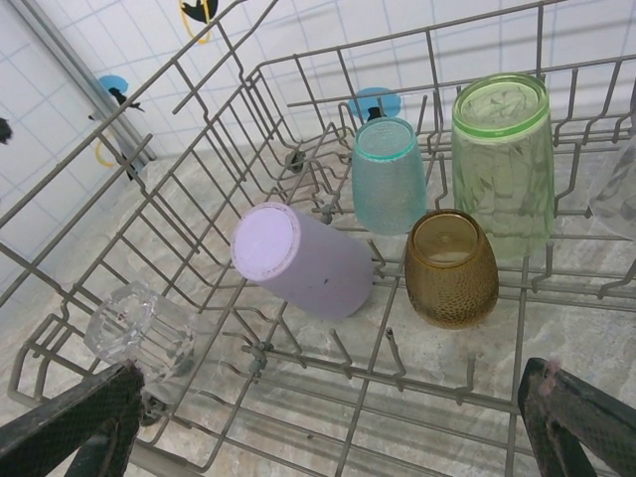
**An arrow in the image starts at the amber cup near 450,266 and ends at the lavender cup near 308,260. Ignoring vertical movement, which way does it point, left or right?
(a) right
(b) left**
(b)

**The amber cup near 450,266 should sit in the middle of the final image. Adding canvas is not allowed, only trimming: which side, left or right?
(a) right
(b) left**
(b)

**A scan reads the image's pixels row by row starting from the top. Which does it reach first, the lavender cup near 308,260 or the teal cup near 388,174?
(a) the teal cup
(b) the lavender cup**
(a)

